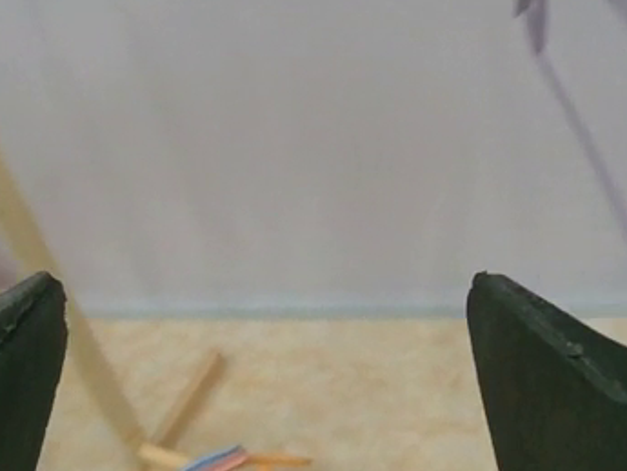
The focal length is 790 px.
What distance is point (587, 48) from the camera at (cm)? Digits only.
64.8
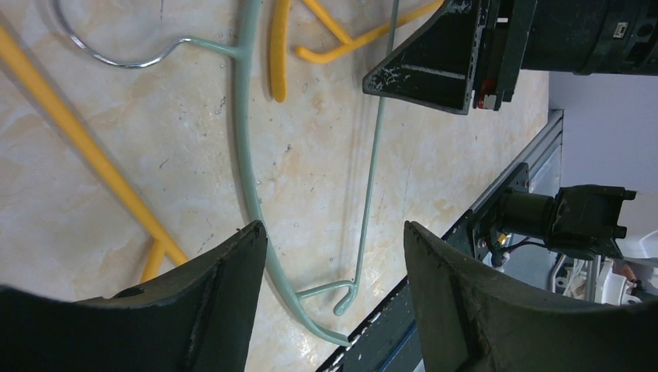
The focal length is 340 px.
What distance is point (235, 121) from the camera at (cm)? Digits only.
19.9
